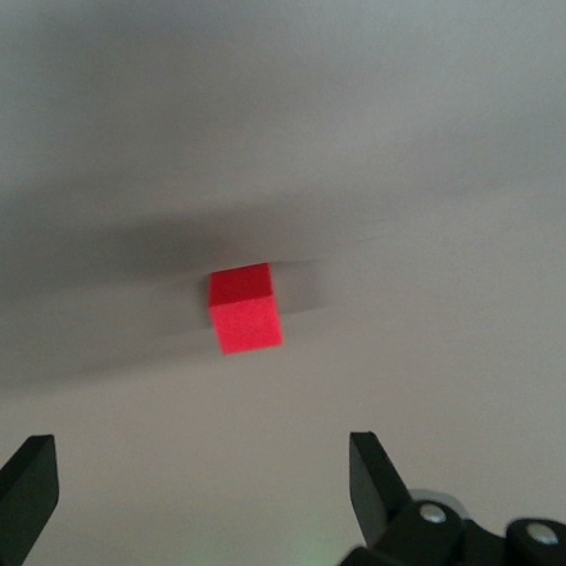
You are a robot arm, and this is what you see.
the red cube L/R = right
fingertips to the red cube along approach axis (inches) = 4.1
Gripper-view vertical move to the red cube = up
